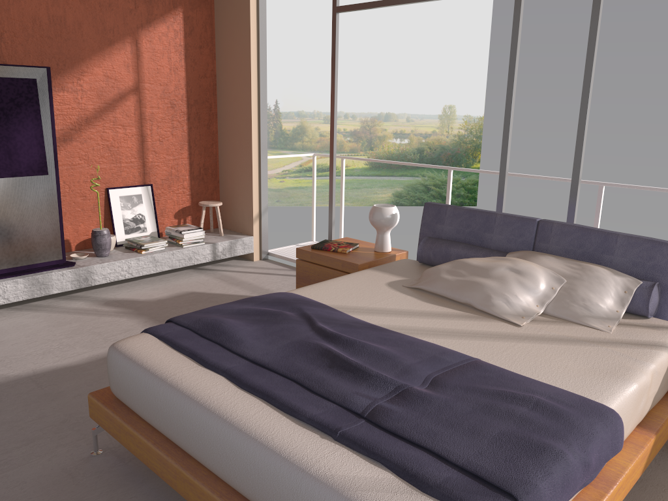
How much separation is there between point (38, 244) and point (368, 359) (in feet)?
11.0

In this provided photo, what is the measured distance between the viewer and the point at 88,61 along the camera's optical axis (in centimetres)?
506

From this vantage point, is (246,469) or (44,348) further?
(44,348)

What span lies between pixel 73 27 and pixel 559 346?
4.61 metres

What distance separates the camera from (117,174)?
5.43m

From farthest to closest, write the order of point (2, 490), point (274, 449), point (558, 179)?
point (558, 179) > point (2, 490) > point (274, 449)

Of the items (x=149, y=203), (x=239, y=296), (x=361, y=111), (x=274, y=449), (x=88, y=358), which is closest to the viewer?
(x=274, y=449)

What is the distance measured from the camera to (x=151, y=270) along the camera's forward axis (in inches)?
206

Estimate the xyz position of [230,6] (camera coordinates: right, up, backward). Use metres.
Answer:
(-1.01, 2.39, -5.67)

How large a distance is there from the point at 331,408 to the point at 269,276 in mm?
3603

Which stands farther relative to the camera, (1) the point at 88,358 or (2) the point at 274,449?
(1) the point at 88,358

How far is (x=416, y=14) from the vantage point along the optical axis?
21847 millimetres

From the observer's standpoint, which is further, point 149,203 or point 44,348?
point 149,203

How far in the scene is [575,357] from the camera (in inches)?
98.4

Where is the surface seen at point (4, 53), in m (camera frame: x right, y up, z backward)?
(-2.61, 1.56, -4.59)

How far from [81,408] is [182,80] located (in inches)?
144

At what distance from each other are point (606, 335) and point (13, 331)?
3.84 m

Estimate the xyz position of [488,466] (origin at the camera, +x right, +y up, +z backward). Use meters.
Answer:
(0.45, -0.63, -1.68)

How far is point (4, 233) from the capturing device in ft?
14.4

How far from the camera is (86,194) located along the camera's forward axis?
5258 mm

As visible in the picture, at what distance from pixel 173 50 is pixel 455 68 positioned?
1874 centimetres

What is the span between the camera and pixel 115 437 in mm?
2491

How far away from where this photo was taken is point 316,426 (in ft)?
6.22
